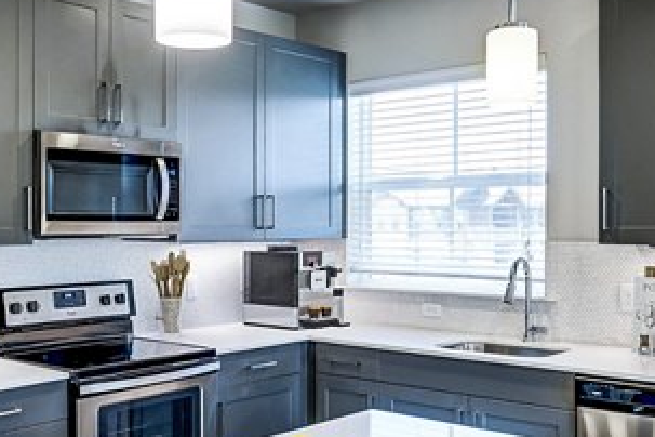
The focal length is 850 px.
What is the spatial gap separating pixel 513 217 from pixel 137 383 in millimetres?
2026

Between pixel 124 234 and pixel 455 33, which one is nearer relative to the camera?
pixel 124 234

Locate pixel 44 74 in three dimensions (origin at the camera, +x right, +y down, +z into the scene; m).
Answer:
(-1.11, -0.56, 3.22)

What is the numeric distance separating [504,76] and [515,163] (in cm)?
228

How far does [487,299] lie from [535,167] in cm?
67

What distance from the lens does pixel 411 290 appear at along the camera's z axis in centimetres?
451

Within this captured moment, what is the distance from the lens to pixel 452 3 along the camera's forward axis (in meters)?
4.35

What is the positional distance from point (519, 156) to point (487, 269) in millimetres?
573

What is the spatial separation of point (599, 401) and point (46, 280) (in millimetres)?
2288

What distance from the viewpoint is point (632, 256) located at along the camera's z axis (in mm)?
3819

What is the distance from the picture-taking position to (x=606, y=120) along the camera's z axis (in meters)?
3.60

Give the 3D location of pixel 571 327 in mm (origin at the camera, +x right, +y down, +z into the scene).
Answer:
(1100, 497, 3977)

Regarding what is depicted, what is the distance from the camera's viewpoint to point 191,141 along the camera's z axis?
3.87 m

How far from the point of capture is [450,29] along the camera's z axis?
4.36m

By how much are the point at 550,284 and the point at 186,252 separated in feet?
5.76

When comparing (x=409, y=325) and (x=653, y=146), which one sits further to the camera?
(x=409, y=325)

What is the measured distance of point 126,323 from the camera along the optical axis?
12.6 ft

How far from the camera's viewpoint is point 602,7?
3.63 metres

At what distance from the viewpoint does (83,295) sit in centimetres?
367

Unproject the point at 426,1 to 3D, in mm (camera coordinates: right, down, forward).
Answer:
(504, -1118, 4449)

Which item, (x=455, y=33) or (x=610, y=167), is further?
(x=455, y=33)
